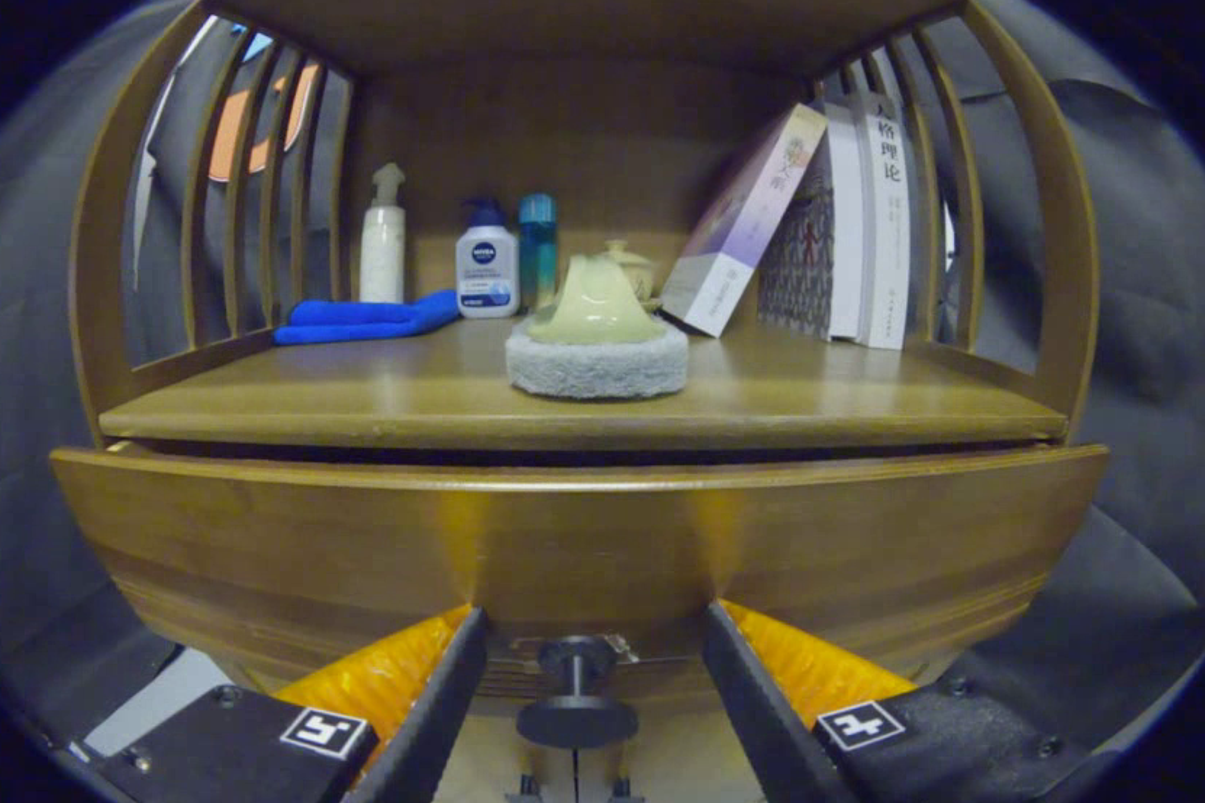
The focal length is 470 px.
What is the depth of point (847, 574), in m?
0.140
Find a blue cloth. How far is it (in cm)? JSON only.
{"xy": [326, 321], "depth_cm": 32.3}
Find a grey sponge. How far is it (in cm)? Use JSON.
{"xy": [564, 371], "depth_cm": 16.4}
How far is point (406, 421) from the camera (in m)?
0.150
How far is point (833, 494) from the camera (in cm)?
12.7
